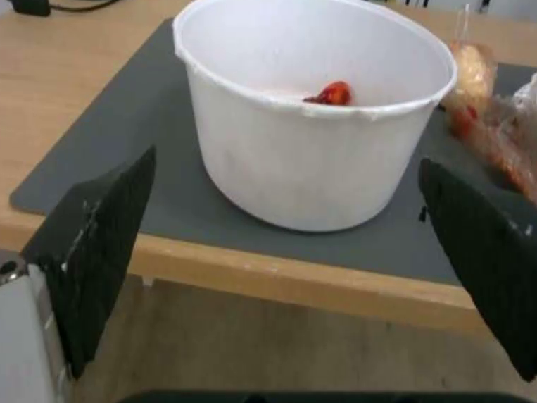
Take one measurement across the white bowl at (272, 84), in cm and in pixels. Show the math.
Actual span ≈ 20.0 cm
Edges: (174, 29), (408, 160)
Apparent span = √((408 - 174)² + (160 - 29)²) = 268 px
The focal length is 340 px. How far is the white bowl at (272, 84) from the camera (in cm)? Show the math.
Distance = focal length × actual span / apparent span = 340 × 20.0 / 268 = 25.4 cm
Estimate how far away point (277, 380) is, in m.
1.026
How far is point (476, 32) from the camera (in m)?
0.696
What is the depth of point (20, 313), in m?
0.066
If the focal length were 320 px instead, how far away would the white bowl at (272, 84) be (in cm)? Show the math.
Distance = focal length × actual span / apparent span = 320 × 20.0 / 268 = 23.9 cm
